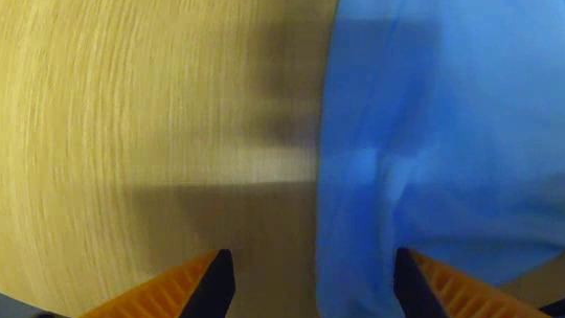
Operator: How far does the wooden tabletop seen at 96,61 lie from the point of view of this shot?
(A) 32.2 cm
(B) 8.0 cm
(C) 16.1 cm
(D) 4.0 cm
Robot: (C) 16.1 cm
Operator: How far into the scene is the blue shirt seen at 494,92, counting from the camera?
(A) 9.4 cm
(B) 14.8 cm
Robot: (B) 14.8 cm
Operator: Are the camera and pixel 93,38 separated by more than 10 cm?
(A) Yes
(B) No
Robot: (A) Yes
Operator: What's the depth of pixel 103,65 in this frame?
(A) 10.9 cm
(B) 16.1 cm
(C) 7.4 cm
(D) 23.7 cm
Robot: (B) 16.1 cm
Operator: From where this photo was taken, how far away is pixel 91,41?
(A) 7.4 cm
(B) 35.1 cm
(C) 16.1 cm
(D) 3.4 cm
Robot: (C) 16.1 cm
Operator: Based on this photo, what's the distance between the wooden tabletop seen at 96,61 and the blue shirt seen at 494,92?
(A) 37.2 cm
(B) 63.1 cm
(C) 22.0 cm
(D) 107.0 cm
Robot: (C) 22.0 cm
